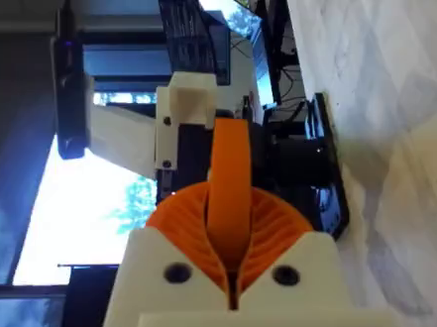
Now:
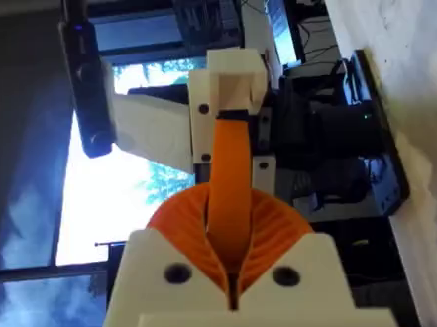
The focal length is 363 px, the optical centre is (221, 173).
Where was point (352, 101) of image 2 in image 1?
[310, 137]
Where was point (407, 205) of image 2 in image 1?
[347, 231]
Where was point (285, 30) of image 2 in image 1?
[265, 74]
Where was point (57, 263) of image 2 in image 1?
[15, 283]
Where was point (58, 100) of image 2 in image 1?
[40, 119]
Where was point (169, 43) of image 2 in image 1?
[159, 76]
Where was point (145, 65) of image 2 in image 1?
[134, 96]
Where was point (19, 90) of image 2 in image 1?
[1, 104]
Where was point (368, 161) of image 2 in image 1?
[318, 190]
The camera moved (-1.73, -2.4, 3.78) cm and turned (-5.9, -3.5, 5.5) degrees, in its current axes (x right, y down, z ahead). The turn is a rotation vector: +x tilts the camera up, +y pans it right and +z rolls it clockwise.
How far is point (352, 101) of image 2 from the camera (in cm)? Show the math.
Match in image 1: (310, 137)
Lens distortion: small
With the camera's turn undone = (310, 137) rotated by (5.9, 3.5, -5.5) degrees = (330, 88)
Parallax in x = 330 - 352 = -22 px
Pixels from centre = 330 - 221 = 109 px
Depth = (focal length × move right - pixels from centre × move ahead) / parallax = (363 × (-1.73) - 109 × 3.78) / (-22) = (-627.99 - 412.02) / (-22) = -1040.01 / (-22) = 47.3 cm
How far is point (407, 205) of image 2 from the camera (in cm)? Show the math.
Match in image 1: (347, 231)
Lens distortion: small
With the camera's turn undone = (347, 231) rotated by (5.9, 3.5, -5.5) degrees = (374, 181)
Parallax in x = 374 - 407 = -33 px
Pixels from centre = 374 - 221 = 153 px
Depth = (focal length × move right - pixels from centre × move ahead) / parallax = (363 × (-1.73) - 153 × 3.78) / (-33) = (-627.99 - 578.34) / (-33) = -1206.33 / (-33) = 36.6 cm
